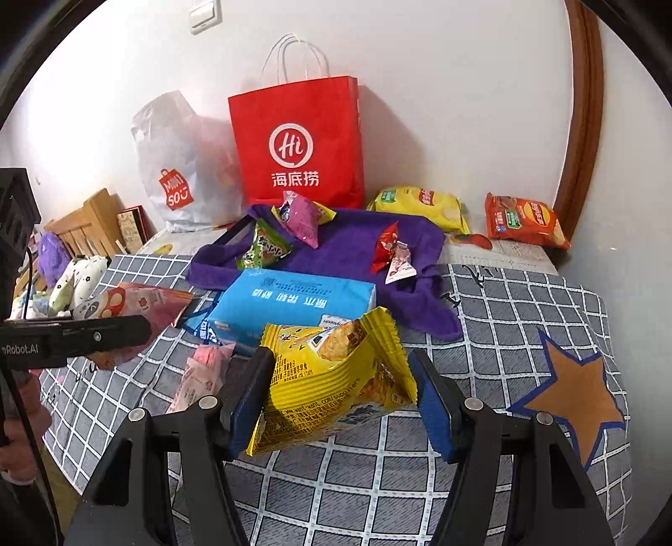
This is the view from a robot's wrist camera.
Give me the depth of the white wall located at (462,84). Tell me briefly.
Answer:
Its depth is about 33.3 cm.
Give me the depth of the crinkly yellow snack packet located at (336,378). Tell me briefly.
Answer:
Its depth is about 8.6 cm.
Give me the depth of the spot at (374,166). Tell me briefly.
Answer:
Its depth is about 49.4 cm.
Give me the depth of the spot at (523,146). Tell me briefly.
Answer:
Its depth is about 37.4 cm.
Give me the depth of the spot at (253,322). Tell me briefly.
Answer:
Its depth is about 22.6 cm.
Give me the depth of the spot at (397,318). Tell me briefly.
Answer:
Its depth is about 27.9 cm.
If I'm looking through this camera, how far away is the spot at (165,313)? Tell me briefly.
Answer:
The depth is 14.5 cm.
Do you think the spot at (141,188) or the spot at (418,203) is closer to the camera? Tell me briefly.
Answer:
Looks like the spot at (418,203).
